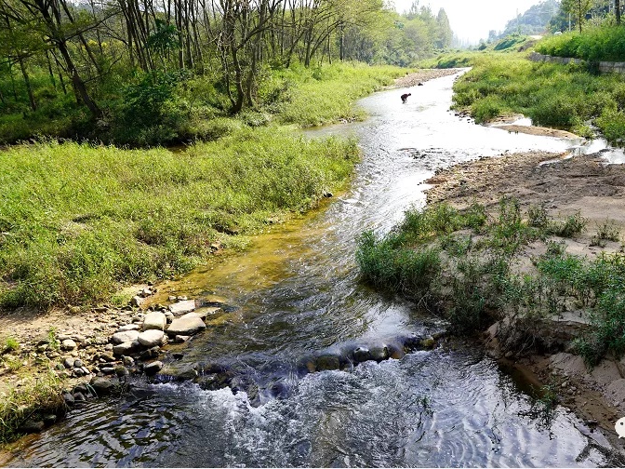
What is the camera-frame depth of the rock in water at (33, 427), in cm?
532.0
